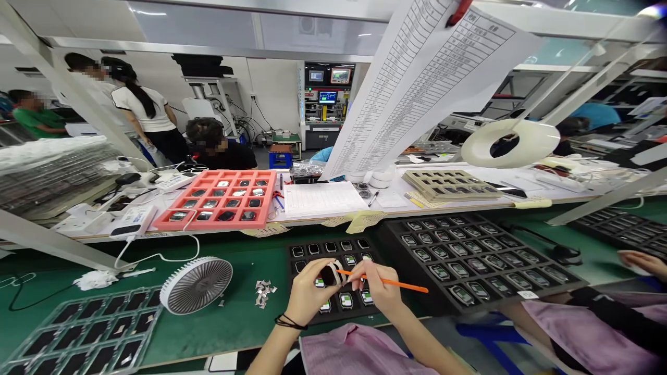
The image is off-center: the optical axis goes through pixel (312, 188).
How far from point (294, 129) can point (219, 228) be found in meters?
3.003

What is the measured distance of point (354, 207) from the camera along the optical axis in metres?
0.603

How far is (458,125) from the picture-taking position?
1144 millimetres

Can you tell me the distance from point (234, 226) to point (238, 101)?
3.155 m

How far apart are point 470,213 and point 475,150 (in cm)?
55.9

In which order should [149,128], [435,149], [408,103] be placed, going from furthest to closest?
[149,128], [435,149], [408,103]

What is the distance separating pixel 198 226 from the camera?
0.490m

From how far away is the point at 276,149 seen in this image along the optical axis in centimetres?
242.1

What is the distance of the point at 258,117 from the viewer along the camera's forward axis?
3.037 m

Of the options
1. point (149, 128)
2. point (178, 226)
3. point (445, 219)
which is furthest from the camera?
point (149, 128)

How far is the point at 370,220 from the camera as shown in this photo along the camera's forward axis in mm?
619

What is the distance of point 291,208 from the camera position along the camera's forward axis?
59.6cm

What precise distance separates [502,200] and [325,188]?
748 millimetres

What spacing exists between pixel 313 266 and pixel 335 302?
354 mm

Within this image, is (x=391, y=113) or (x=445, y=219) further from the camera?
(x=445, y=219)

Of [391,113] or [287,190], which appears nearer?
[391,113]

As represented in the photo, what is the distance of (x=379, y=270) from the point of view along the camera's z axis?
262 mm

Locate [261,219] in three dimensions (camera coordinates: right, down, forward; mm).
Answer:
(-156, 125, 511)

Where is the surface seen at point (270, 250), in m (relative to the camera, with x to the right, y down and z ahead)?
(-0.172, 0.335, 0.679)

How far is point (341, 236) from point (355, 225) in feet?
0.482

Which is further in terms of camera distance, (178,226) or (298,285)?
(178,226)

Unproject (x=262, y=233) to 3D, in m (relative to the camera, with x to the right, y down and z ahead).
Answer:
(-0.179, 0.212, 0.594)

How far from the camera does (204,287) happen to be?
45.9cm
